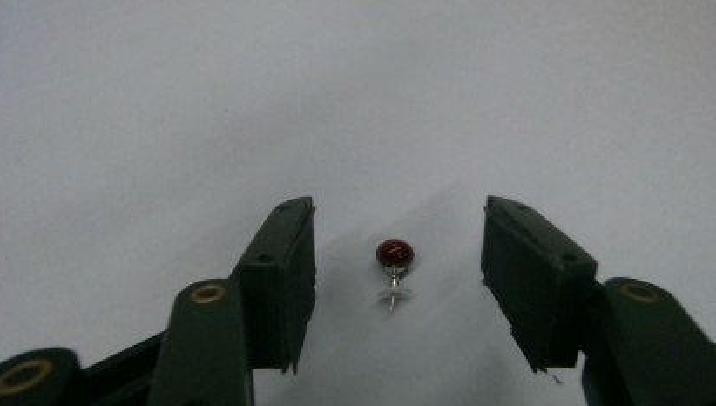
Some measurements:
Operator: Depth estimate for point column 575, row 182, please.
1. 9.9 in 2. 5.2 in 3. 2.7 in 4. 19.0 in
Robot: 2.
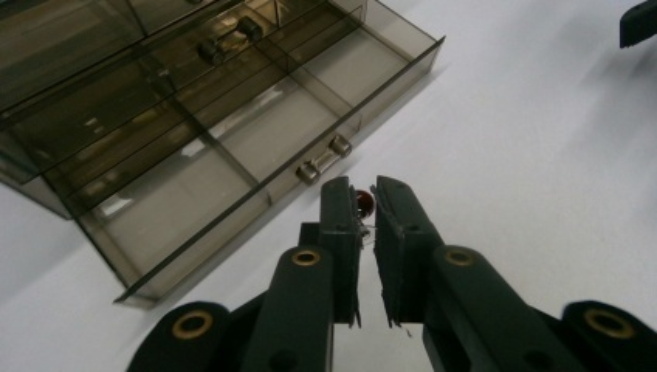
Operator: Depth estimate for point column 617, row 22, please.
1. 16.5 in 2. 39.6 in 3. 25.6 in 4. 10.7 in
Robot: 4.
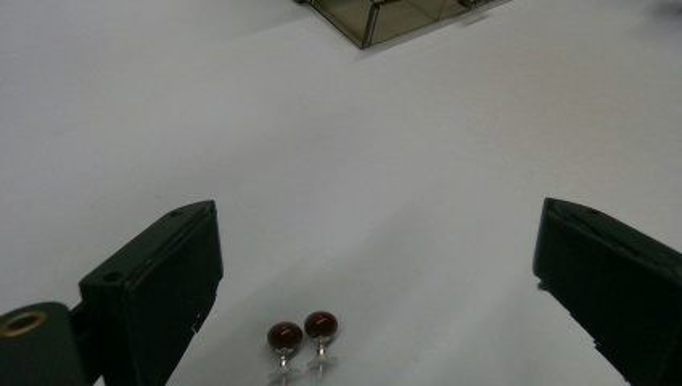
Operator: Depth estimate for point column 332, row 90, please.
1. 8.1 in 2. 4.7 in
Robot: 1.
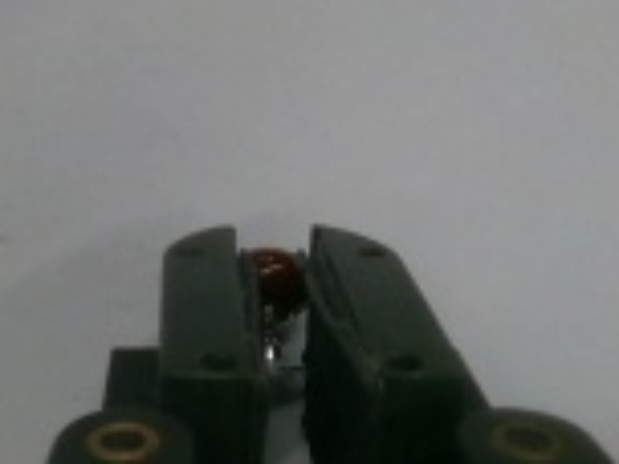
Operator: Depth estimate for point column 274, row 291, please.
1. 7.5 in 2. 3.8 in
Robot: 2.
